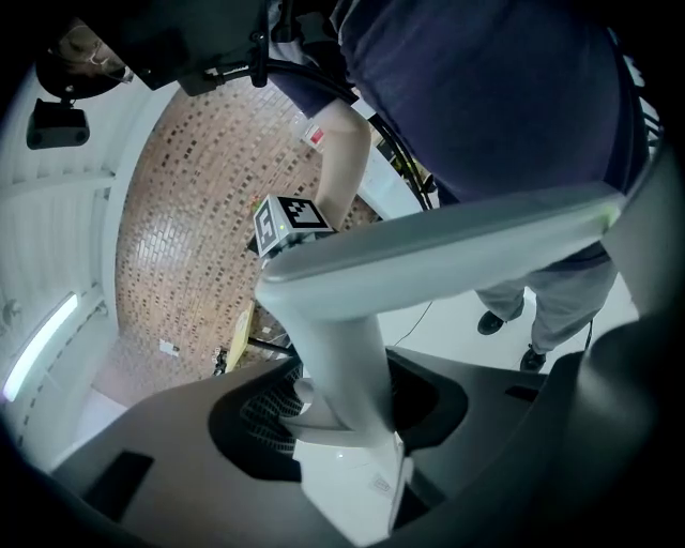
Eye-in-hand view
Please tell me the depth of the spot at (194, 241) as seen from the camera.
Looks like 1224 mm.
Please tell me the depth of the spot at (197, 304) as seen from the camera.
Looks like 1474 mm.
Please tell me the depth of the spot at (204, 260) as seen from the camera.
Looks like 1330 mm.
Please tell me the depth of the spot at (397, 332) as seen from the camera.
Looks like 1056 mm.
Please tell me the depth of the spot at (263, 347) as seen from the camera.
Looks like 1591 mm.
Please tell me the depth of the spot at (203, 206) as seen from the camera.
Looks like 1134 mm.
